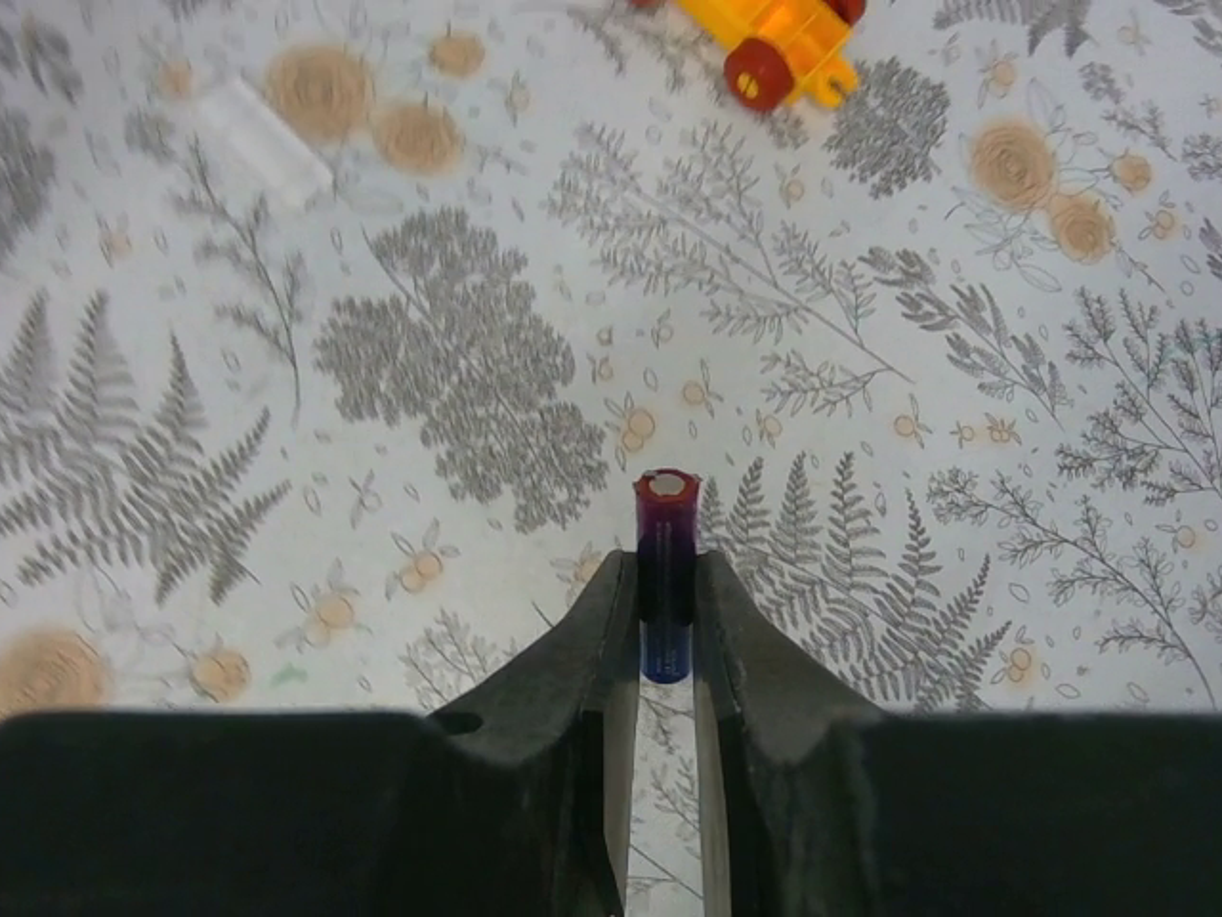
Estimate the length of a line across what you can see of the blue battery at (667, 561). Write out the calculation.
Real size: about 3.8 cm
Opposite edges: (667, 469), (667, 682)
Size in the image = 682 - 469 = 213 px
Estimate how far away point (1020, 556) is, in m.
0.34
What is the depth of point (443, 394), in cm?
31.2
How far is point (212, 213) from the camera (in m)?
0.31
